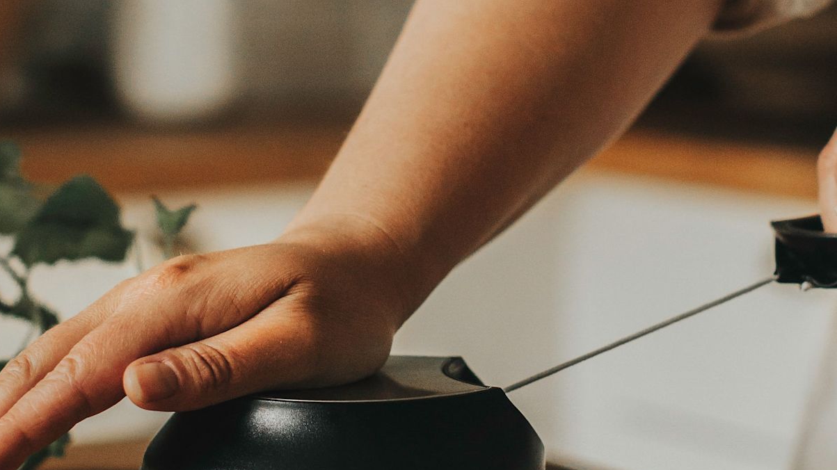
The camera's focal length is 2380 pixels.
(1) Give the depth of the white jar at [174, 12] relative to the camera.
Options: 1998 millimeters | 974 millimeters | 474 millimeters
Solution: 1998 millimeters
